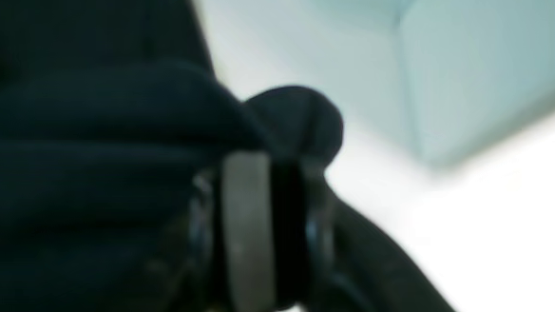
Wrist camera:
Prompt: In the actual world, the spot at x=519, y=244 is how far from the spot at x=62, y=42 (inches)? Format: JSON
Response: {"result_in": 9.7}

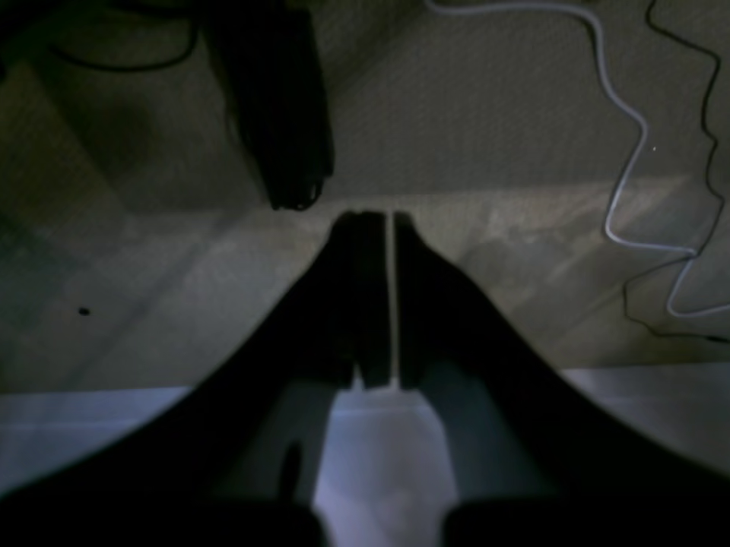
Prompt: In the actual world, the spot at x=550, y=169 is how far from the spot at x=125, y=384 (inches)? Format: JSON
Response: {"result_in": 45.7}

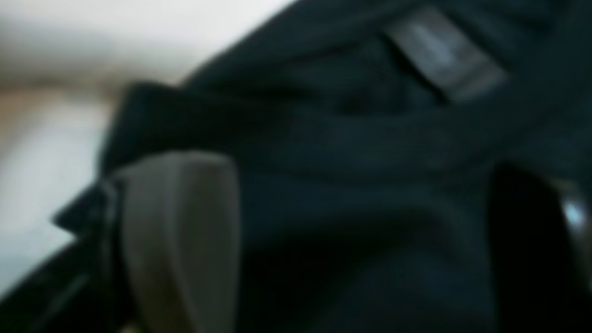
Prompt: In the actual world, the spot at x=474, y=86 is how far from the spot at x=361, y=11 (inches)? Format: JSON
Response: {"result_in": 2.0}

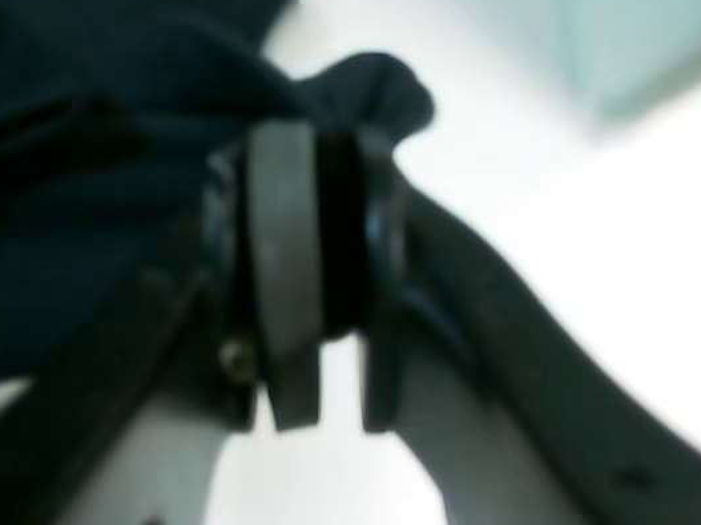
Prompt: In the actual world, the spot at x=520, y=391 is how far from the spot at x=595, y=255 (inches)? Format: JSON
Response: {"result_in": 7.7}

